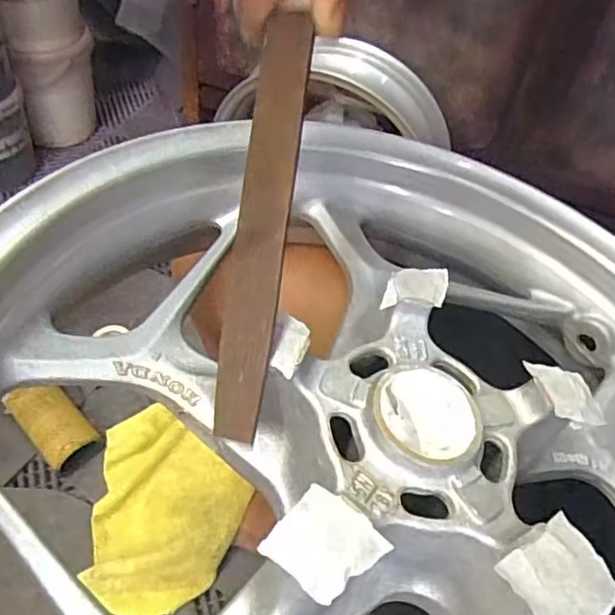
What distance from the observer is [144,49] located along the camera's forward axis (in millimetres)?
1336

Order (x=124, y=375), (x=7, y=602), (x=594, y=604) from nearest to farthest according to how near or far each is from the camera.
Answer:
(x=594, y=604), (x=124, y=375), (x=7, y=602)

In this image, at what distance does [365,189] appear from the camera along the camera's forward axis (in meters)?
0.366

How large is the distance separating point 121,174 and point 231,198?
0.233ft

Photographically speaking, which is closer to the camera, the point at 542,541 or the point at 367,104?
the point at 542,541

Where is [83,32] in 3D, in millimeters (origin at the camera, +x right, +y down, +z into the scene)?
(-422, -518, 1131)

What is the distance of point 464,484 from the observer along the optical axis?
22.4 centimetres

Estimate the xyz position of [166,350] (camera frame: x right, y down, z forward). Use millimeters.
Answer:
(-64, 19, 278)

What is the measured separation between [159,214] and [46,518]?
0.585m

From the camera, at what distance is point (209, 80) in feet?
4.109

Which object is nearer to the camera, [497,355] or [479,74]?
[497,355]

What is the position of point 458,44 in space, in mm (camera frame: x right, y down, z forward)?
(232, -404, 939)

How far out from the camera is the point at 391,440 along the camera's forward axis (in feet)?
0.731

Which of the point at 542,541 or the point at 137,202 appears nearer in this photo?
the point at 542,541

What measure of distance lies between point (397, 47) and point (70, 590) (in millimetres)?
944

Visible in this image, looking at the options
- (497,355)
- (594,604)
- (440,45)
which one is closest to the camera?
(594,604)

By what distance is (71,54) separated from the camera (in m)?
1.129

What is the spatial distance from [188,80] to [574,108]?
0.741 m

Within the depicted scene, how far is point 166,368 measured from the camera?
0.273m

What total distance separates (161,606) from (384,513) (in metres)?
0.585

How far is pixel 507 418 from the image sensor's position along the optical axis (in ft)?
0.817

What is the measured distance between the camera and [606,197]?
1007 millimetres

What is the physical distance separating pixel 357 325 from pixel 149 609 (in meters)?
0.544
